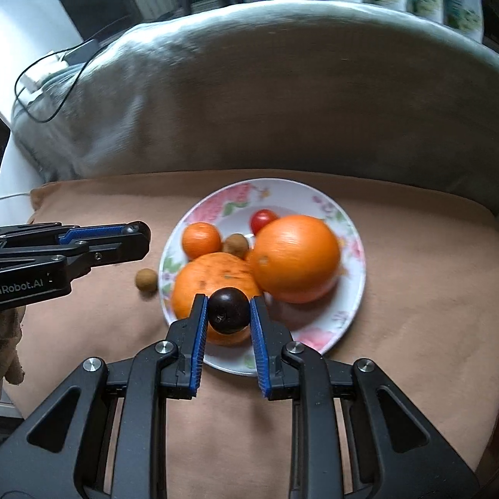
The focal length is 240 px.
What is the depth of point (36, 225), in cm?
14.6
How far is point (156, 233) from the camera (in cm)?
27.5
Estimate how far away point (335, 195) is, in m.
0.22
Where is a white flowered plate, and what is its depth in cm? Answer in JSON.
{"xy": [319, 323], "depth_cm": 16.2}
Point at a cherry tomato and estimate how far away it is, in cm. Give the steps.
Location: (257, 219)
Edges: (250, 227), (271, 211)
Apparent size = √((271 - 250)² + (227 - 211)²) = 26 px
True size ≈ 2.4 cm
Distance = focal length × true size / apparent size = 240 × 2.4 / 26 = 22.2 cm
